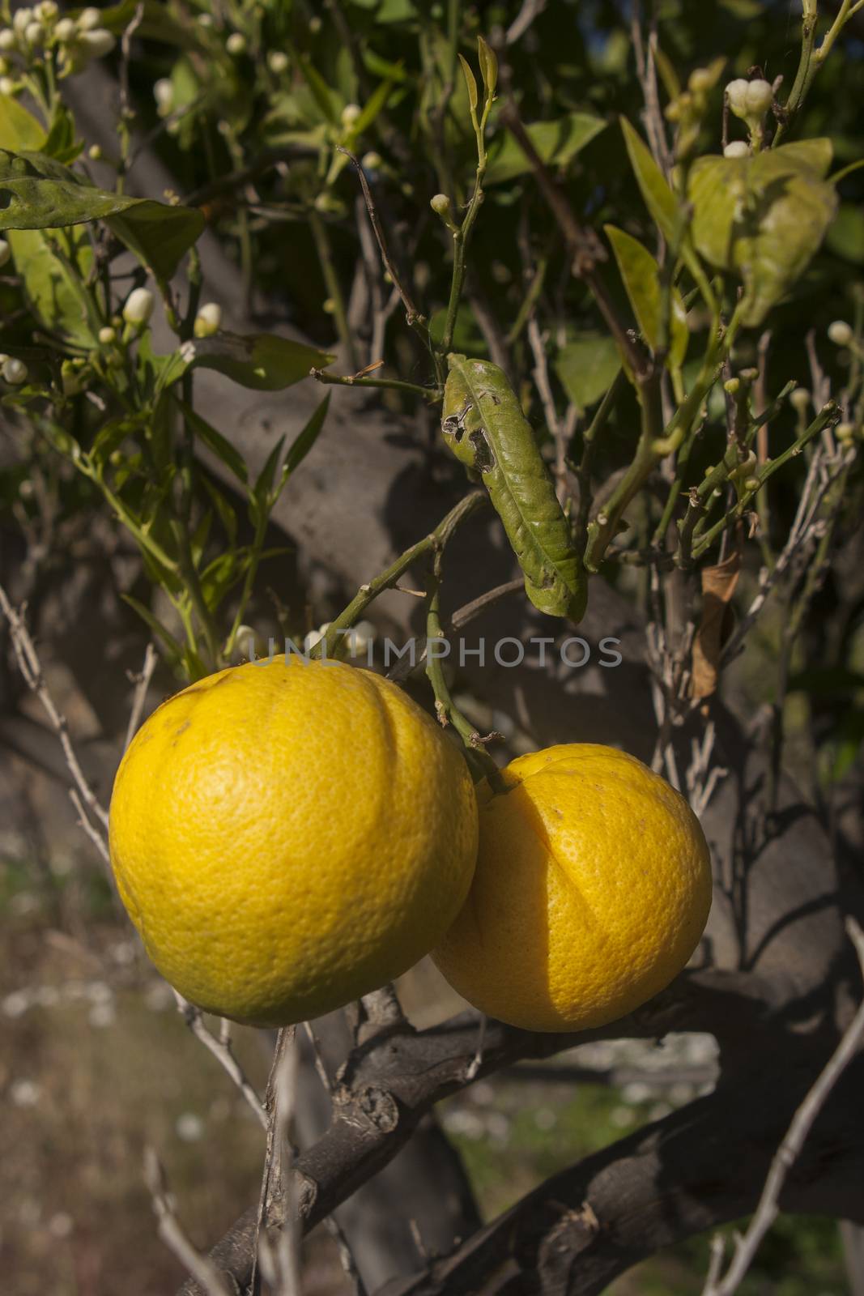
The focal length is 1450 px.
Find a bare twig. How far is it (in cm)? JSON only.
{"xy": [382, 245], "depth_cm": 31.6}
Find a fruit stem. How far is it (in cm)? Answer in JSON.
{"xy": [444, 695], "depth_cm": 34.4}
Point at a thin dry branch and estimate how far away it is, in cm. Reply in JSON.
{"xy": [220, 1054], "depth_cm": 40.7}
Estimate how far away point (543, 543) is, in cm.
31.8
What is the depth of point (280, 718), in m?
0.310
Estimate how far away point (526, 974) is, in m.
0.337
